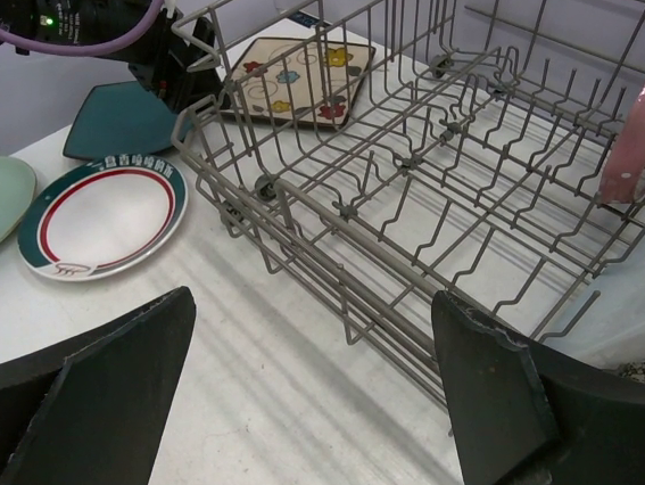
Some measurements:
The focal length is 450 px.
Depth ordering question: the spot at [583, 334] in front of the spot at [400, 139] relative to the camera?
yes
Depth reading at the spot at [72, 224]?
The z-distance from the camera to the spot at [72, 224] is 54.3 centimetres.
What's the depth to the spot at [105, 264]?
The spot at [105, 264] appears at a camera distance of 50.0 centimetres.
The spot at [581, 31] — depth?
The spot at [581, 31] lies at roughly 51.8 centimetres from the camera.
